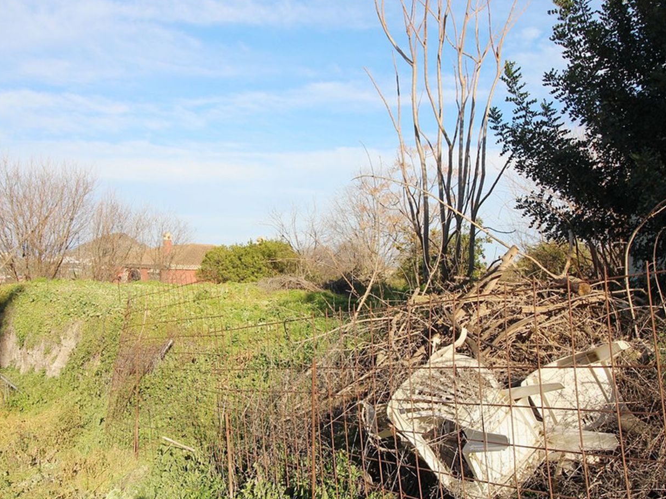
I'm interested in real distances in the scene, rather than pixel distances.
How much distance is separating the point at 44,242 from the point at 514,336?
82.1ft

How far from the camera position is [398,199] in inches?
321

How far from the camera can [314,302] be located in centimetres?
1243

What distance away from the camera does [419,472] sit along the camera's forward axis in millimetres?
4716

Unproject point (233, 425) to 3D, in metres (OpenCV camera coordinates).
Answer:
(-1.00, 1.77, 6.67)

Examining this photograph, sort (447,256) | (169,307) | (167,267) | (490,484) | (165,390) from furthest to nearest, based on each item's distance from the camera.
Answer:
(167,267) > (169,307) > (165,390) > (447,256) > (490,484)

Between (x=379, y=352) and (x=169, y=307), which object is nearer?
(x=379, y=352)

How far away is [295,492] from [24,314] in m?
13.2

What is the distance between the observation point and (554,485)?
3.84 m

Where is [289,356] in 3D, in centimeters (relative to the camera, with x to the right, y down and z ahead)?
(-43, 105, 652)

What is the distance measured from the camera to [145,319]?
1040 cm

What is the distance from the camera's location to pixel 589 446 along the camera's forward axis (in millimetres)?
3767

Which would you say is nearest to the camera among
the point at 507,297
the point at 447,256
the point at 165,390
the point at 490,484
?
the point at 490,484

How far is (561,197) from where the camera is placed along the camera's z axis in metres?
7.08

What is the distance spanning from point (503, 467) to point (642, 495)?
0.81 meters

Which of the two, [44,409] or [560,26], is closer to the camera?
[560,26]

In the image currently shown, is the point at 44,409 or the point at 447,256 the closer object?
the point at 447,256

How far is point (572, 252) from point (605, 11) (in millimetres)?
2993

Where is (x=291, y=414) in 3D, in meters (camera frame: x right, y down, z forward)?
(-0.37, 1.46, 5.85)

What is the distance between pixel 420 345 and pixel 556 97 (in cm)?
342

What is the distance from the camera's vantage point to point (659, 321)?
4578mm

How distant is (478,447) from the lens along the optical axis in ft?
13.2

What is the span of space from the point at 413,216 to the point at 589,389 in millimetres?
2609
